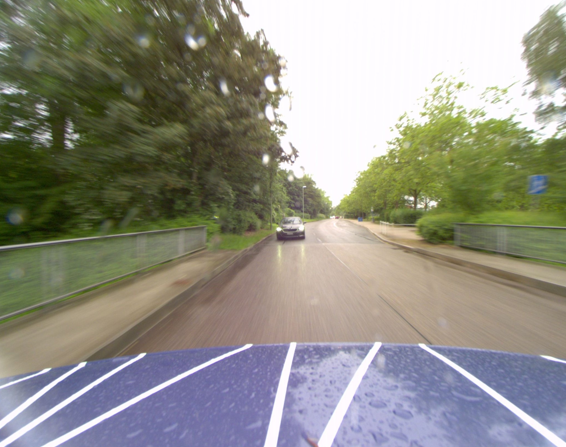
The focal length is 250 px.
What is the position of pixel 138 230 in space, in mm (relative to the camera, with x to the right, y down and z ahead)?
(-5732, 265, 10234)

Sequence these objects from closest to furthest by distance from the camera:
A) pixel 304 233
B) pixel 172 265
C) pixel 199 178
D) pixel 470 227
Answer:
pixel 172 265
pixel 470 227
pixel 199 178
pixel 304 233

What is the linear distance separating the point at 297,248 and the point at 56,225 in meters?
12.7

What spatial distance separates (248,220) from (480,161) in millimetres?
13483

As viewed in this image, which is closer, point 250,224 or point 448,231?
point 448,231

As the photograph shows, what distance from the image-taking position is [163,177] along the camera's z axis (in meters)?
9.56

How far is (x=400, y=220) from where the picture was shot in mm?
31438

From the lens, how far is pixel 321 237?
2029 cm

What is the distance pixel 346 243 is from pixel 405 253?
533cm

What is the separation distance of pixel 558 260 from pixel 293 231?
11.6 m

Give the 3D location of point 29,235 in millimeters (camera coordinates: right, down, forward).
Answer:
(-12381, 574, 12836)

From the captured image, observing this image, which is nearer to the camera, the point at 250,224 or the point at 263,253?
the point at 263,253

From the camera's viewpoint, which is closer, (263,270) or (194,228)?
(263,270)

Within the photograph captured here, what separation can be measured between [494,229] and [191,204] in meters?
12.1

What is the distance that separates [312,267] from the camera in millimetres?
8889

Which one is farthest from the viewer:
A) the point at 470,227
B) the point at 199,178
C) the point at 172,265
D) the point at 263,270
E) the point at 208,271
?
the point at 199,178

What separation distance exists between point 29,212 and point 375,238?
68.0ft

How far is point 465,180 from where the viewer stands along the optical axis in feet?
30.3

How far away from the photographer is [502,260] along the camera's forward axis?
298 inches

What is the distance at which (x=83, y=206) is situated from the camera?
1014 cm

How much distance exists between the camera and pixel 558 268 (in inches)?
265

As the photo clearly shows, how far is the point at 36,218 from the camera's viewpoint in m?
12.2

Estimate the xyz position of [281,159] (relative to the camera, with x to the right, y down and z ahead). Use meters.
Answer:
(-0.05, -3.44, 13.44)
